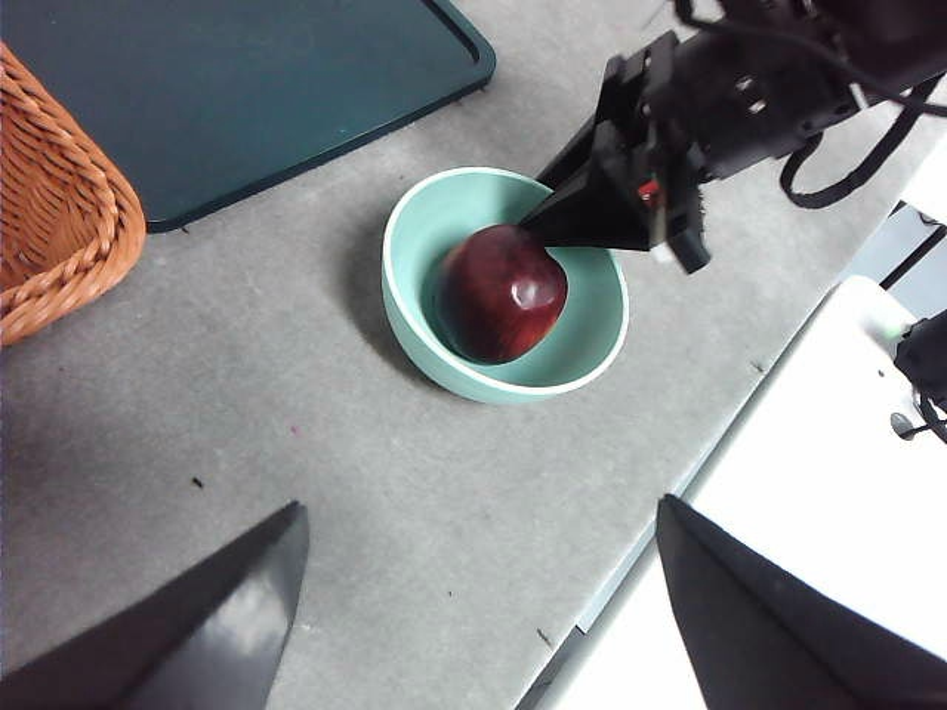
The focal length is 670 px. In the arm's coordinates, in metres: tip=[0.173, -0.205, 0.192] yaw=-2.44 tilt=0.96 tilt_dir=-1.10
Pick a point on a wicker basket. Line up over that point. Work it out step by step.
Wicker basket: at (70, 210)
Where the gripper would land: (349, 656)
Gap right in the picture ≈ -0.128 m
Gap up in the picture ≈ 0.138 m
Picture right, in the arm's axes = (cos(yaw), sin(yaw)) = (cos(-2.44), sin(-2.44)) = (-0.764, -0.645)
Picture up, in the arm's axes = (-sin(yaw), cos(yaw)) = (0.645, -0.764)
Move = gap right × picture right + gap up × picture up = -0.128 × (-0.764, -0.645) + 0.138 × (0.645, -0.764) = (0.187, -0.023) m
Goal = tip + move = (0.173, -0.205) + (0.187, -0.023) = (0.360, -0.228) m
Distance to move = √(0.187² + (-0.023)²) = 0.188 m
Already lined up (within 0.02 m)? 0.188 ≥ 0.02, so no
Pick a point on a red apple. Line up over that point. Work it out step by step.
Red apple: at (500, 287)
Where the gripper would land: (349, 656)
Gap right in the picture ≈ 0.044 m
Gap up in the picture ≈ 0.149 m
Picture right, in the arm's axes = (cos(yaw), sin(yaw)) = (cos(-2.44), sin(-2.44)) = (-0.764, -0.645)
Picture up, in the arm's axes = (-sin(yaw), cos(yaw)) = (0.645, -0.764)
Move = gap right × picture right + gap up × picture up = 0.044 × (-0.764, -0.645) + 0.149 × (0.645, -0.764) = (0.062, -0.142) m
Goal = tip + move = (0.173, -0.205) + (0.062, -0.142) = (0.235, -0.347) m
Distance to move = √(0.062² + (-0.142)²) = 0.155 m
Already lined up (within 0.02 m)? 0.155 ≥ 0.02, so no
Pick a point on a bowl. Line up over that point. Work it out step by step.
Bowl: at (455, 203)
Where the gripper would land: (349, 656)
Gap right in the picture ≈ 0.024 m
Gap up in the picture ≈ 0.208 m
Picture right, in the arm's axes = (cos(yaw), sin(yaw)) = (cos(-2.44), sin(-2.44)) = (-0.764, -0.645)
Picture up, in the arm's axes = (-sin(yaw), cos(yaw)) = (0.645, -0.764)
Move = gap right × picture right + gap up × picture up = 0.024 × (-0.764, -0.645) + 0.208 × (0.645, -0.764) = (0.116, -0.174) m
Goal = tip + move = (0.173, -0.205) + (0.116, -0.174) = (0.289, -0.379) m
Distance to move = √(0.116² + (-0.174)²) = 0.209 m
Already lined up (within 0.02 m)? 0.209 ≥ 0.02, so no
